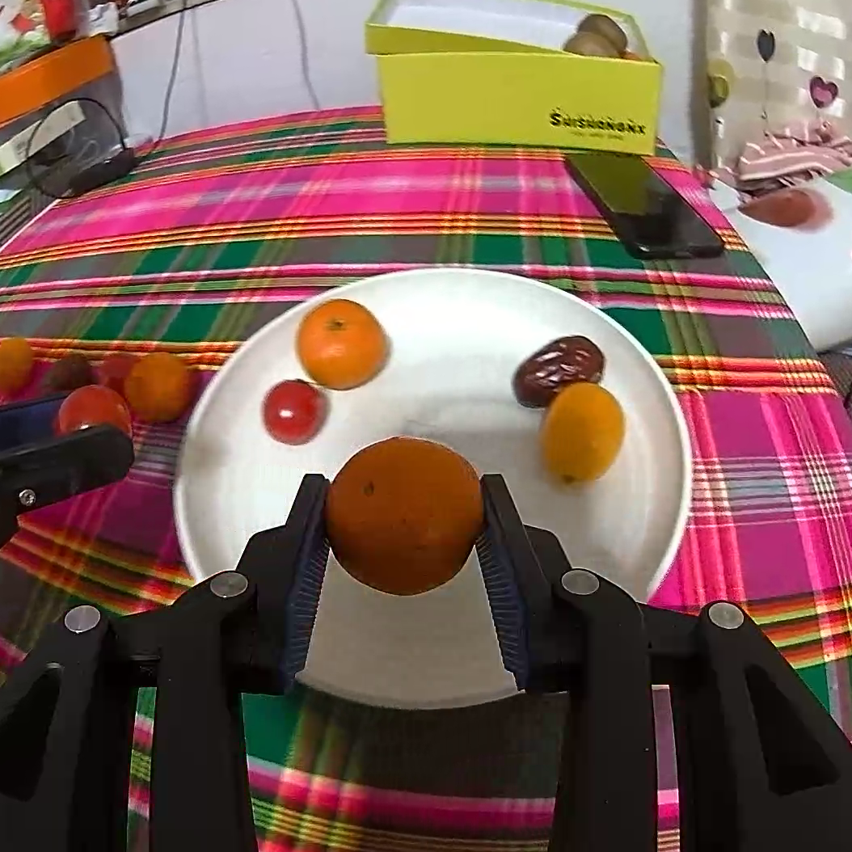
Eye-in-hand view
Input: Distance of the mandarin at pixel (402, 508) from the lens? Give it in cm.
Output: ~9.8 cm
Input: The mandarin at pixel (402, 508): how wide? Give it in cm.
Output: ~3.3 cm
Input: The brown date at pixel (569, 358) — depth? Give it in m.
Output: ~0.195 m
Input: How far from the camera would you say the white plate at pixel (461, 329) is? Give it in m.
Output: ~0.237 m
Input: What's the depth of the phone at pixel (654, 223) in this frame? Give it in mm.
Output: ~298 mm
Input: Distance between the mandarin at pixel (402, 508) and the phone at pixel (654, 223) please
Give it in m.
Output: ~0.293 m
